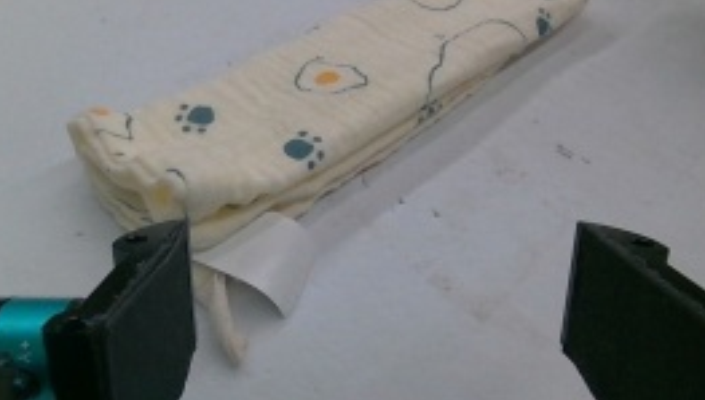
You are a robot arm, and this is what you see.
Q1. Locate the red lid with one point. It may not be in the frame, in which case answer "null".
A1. null

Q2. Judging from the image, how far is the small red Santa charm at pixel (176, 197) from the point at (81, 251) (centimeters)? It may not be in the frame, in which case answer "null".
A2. null

Q3. Find the real distance, not the image one, between the point at (652, 296) and the point at (416, 148). (Unit: centimeters)
A3. approximately 17.4 centimetres

Q4. Estimate the camera's range to the white label. (Unit: centimeters)
It may not be in the frame, in which case answer "null".
A4. approximately 18.6 centimetres

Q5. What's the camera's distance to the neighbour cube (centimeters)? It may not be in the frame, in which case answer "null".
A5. null

Q6. cloth visible? Answer yes or no.
A6. yes

